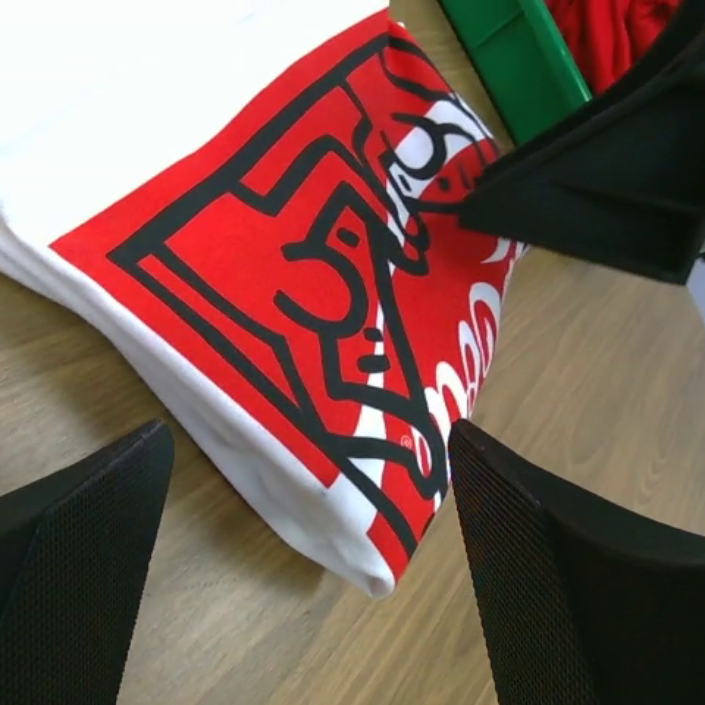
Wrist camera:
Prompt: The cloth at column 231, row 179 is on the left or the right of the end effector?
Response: left

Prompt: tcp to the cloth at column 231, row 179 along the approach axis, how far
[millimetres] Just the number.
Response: 102

